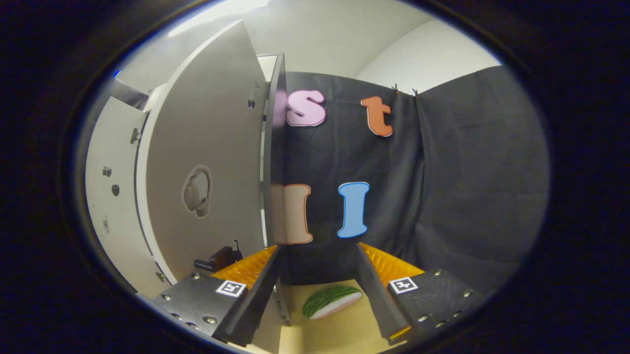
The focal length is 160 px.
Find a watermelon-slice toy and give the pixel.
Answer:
[332, 301]

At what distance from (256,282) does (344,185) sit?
0.65m

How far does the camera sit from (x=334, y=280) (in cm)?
73.1

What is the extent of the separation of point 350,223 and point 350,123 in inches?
21.70

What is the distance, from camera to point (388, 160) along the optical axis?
0.74 metres

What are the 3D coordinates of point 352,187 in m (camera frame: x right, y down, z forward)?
(0.170, 0.033, 0.714)

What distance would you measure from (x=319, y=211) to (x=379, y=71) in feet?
5.35

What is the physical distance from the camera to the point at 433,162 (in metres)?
0.70

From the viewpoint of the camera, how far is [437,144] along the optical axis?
0.68m

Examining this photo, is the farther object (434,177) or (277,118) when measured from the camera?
(434,177)

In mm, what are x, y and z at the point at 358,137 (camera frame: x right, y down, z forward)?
(204, -232, 709)

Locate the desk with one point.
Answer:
[334, 334]

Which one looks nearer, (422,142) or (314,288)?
(314,288)

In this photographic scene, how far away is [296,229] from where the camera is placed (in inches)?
26.67

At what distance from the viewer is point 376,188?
73.9 centimetres

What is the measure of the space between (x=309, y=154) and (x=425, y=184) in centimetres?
68.8

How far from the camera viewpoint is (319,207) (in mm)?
694

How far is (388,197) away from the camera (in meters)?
0.75

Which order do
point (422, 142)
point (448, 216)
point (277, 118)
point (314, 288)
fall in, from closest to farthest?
point (277, 118) → point (448, 216) → point (314, 288) → point (422, 142)
